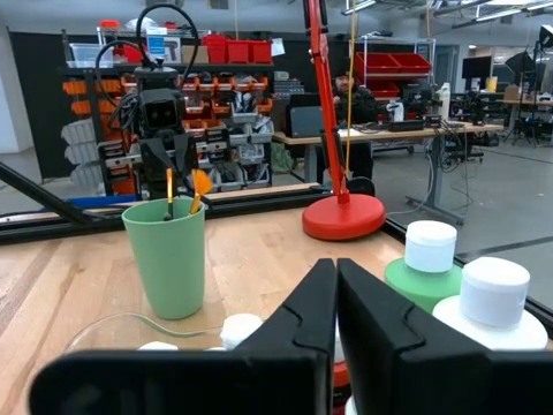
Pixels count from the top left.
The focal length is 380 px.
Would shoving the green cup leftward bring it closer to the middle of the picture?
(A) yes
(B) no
B
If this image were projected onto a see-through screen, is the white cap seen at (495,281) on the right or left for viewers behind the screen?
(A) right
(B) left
B
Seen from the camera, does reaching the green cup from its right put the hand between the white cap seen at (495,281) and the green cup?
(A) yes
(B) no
A
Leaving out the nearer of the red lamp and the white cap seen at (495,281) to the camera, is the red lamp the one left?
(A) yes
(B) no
A
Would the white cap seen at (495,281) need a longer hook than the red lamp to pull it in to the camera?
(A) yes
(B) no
B
